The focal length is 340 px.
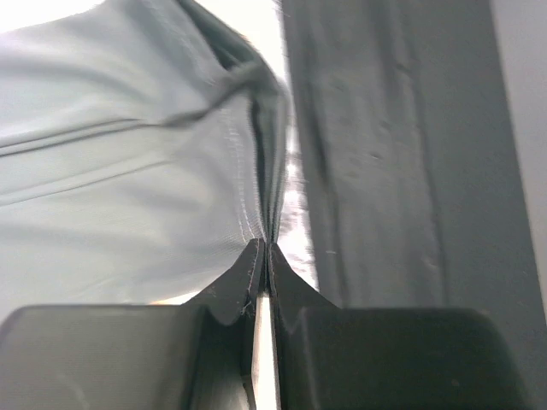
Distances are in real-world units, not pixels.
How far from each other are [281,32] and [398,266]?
0.580 feet

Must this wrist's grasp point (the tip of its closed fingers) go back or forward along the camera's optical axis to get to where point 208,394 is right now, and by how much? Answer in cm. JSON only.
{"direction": "back", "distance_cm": 11.3}

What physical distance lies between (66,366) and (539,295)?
0.856ft

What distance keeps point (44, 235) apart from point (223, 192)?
144mm

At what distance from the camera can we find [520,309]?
0.681 ft

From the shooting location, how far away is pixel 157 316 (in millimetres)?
33

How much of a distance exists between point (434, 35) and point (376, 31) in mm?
37

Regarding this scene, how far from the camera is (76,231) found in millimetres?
249

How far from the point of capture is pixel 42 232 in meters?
0.252

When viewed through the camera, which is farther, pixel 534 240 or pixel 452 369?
pixel 534 240

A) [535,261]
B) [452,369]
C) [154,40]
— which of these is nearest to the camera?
[452,369]

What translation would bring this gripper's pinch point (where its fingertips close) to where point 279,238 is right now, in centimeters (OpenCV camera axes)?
(1.0, 0.3, 8.0)

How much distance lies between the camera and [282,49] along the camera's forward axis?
230mm

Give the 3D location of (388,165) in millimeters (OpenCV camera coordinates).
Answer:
(80, -28, 219)

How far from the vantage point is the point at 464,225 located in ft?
0.697

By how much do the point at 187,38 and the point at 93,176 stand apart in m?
0.121

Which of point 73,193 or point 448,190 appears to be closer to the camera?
point 448,190

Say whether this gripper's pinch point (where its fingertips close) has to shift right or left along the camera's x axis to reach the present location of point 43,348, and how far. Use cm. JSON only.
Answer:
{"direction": "left", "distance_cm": 1.9}

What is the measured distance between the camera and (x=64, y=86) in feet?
0.821

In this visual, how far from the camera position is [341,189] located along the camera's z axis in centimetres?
22.3

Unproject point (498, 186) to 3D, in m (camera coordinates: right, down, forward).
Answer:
(0.147, -0.014, 0.210)

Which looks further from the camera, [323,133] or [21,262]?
[21,262]

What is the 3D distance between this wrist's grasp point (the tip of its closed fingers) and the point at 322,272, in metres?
0.088

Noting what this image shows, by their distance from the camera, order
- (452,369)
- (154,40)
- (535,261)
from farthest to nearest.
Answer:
1. (154,40)
2. (535,261)
3. (452,369)

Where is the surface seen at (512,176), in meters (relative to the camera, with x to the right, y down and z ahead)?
(0.155, -0.020, 0.209)

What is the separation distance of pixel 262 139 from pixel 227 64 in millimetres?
59

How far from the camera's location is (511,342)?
20.8cm
